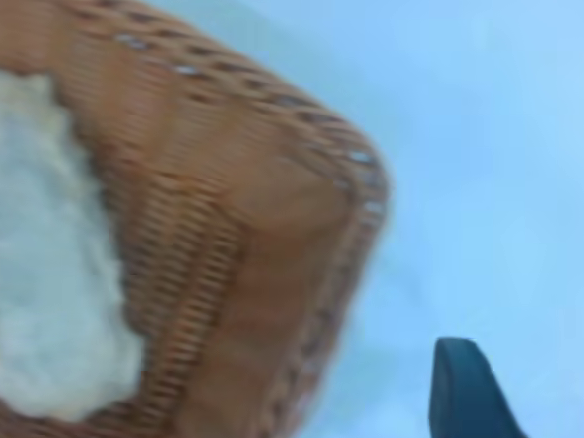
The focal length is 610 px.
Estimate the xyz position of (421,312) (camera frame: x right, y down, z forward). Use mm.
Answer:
(71, 52, 335)

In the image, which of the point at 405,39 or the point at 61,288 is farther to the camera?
the point at 405,39

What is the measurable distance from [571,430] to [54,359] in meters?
0.284

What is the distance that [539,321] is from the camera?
1.149 feet

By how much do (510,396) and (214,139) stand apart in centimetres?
22.0

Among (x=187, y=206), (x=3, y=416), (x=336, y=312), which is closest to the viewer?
(x=336, y=312)

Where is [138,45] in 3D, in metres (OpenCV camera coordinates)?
(-0.058, -0.066, 0.235)

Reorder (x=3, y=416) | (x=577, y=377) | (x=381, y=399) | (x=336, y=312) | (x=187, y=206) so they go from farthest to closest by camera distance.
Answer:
(x=577, y=377), (x=381, y=399), (x=187, y=206), (x=3, y=416), (x=336, y=312)

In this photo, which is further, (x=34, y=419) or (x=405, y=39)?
(x=405, y=39)

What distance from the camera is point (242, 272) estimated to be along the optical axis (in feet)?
0.974

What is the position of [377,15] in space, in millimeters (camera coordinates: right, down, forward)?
(48, -114, 344)

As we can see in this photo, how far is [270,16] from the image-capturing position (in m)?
0.330

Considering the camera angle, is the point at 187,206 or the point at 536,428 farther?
the point at 536,428

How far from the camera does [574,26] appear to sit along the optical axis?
37.2 centimetres

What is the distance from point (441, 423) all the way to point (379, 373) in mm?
222

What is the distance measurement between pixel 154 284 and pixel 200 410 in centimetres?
6.4

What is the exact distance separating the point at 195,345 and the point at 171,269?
0.039 meters

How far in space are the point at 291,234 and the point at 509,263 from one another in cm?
14.9

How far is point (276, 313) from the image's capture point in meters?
0.254

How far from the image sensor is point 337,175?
0.803ft

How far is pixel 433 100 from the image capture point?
13.69 inches

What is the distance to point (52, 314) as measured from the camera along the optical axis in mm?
238

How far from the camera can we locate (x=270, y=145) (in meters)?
0.259
